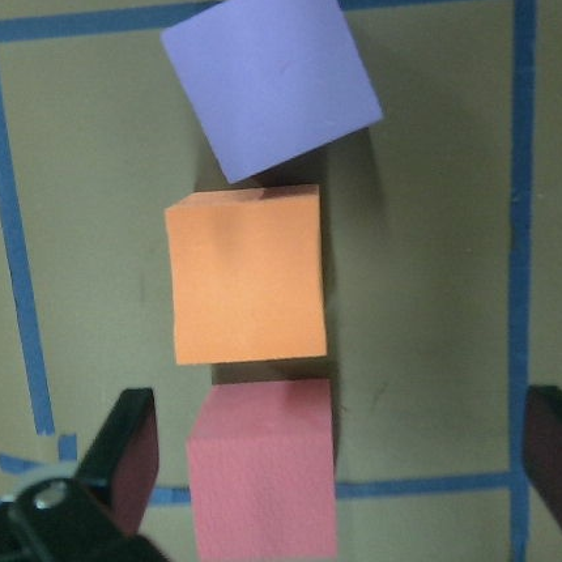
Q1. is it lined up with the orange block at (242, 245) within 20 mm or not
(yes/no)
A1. No.

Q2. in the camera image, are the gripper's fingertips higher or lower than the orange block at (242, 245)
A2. Lower.

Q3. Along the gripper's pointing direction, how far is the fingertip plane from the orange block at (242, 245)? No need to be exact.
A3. ~0.07 m.

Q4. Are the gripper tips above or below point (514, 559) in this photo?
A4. Above.

